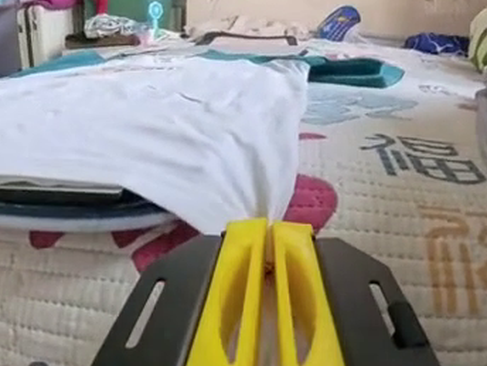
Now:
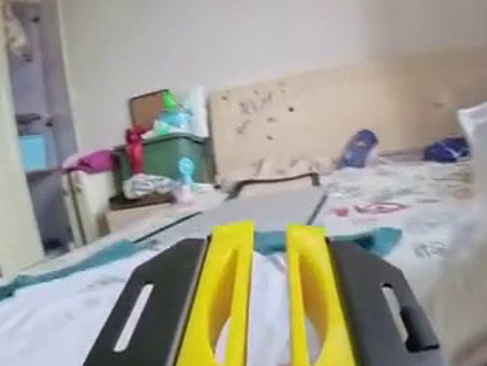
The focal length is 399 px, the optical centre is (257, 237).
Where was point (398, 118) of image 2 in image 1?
[385, 2]
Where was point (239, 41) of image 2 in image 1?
out of view
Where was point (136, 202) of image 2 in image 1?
[95, 41]
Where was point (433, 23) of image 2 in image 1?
out of view
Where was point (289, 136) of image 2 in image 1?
out of view
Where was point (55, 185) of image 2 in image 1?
[11, 21]
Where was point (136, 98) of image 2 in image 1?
out of view
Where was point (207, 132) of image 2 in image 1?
out of view
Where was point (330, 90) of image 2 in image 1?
out of view
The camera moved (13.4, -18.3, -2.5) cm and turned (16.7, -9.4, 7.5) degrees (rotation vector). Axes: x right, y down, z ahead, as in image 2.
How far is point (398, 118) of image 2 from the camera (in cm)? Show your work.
Match in image 1: (385, 2)
Lens distortion: too large to triangulate
Estimated depth ≈ 296.5 cm
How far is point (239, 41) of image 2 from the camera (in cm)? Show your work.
Match in image 1: out of view, so can't triangulate
Estimated depth ≈ 319.9 cm
